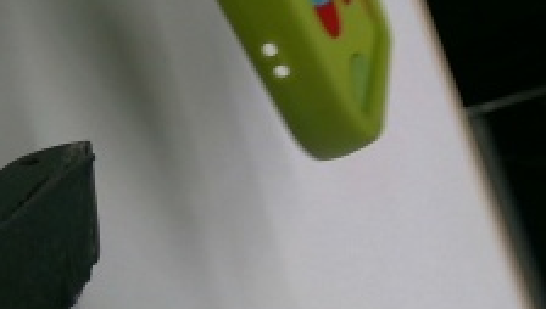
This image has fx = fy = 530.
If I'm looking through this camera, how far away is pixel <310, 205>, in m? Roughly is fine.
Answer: 0.22
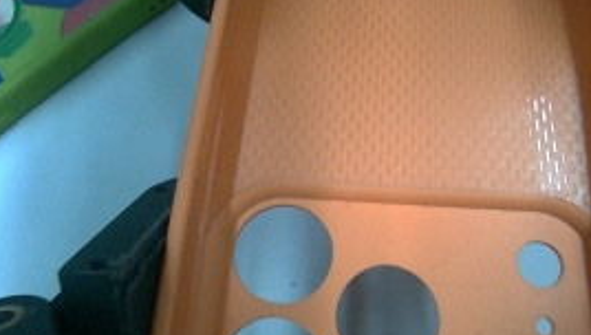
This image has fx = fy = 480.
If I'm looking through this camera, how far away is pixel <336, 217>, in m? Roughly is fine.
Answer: 0.07
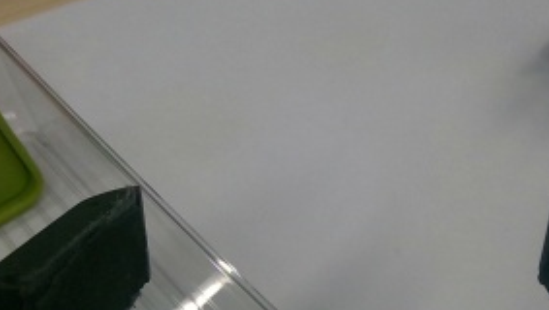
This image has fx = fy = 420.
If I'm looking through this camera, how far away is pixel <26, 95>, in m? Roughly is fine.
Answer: 0.29
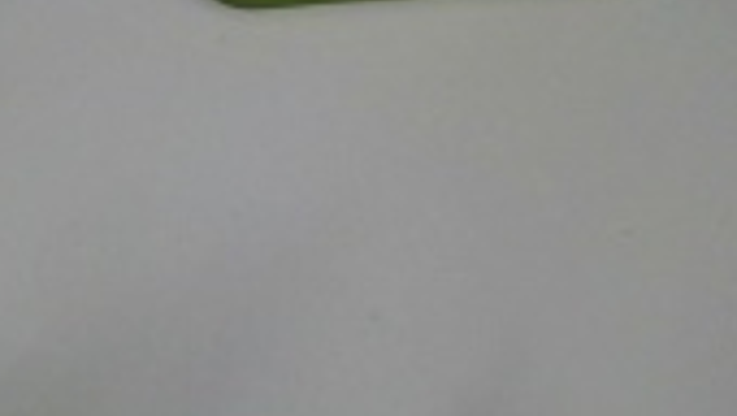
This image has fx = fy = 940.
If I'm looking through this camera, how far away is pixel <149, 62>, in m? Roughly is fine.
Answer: 0.26
